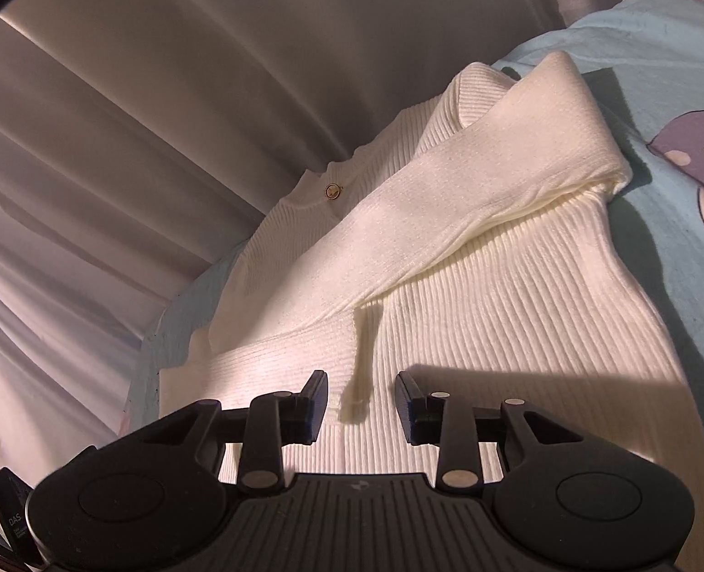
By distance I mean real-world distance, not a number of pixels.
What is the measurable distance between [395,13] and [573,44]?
0.205 metres

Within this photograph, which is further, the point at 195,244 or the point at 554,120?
the point at 195,244

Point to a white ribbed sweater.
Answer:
[515, 319]

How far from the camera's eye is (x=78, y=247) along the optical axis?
0.515 metres

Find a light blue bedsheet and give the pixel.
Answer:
(652, 59)

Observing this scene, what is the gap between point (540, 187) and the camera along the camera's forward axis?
0.467ft

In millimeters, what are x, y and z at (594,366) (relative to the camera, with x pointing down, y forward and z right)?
(30, 104, 93)

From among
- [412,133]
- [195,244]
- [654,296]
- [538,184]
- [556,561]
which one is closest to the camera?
[556,561]

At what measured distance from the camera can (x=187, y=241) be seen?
55.5 cm

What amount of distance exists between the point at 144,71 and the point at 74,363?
710 mm

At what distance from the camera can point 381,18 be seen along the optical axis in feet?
0.993

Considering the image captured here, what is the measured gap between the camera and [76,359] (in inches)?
25.02

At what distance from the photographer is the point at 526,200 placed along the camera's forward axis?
149mm

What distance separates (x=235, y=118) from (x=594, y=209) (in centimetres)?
43.2

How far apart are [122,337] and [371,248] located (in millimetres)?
802

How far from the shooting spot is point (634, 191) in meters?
0.119

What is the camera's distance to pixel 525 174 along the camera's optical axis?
15.7 centimetres

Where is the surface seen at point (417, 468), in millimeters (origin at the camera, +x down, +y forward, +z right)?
(86, 143, 31)

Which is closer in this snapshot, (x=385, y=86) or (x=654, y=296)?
(x=654, y=296)
